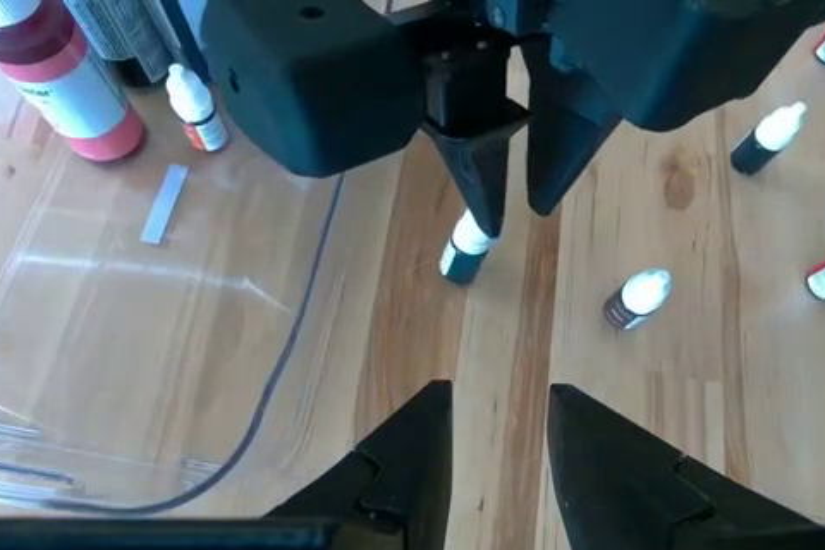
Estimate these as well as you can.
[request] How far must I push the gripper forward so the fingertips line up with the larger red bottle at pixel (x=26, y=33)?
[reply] 14.2 cm
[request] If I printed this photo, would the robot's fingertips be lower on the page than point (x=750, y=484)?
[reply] no
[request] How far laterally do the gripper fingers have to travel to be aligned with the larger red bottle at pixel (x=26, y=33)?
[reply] 17.9 cm left
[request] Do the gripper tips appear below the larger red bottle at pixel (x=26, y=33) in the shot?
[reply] yes
